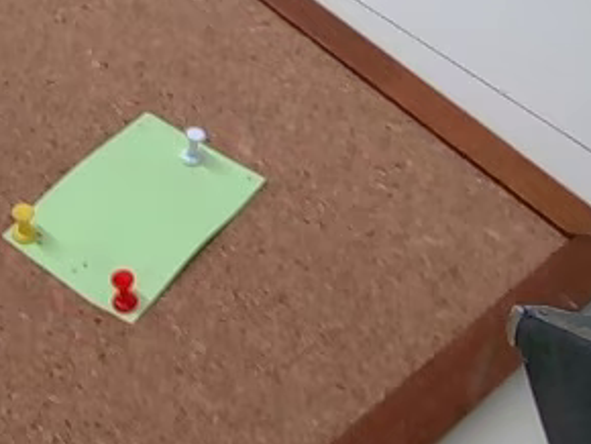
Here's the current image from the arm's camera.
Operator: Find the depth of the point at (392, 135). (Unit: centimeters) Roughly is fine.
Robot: 31 centimeters
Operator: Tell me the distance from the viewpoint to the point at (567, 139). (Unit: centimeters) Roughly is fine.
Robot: 34 centimeters
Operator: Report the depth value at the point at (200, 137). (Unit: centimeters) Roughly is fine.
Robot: 27 centimeters
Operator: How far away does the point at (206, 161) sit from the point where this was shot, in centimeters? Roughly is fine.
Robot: 28 centimeters
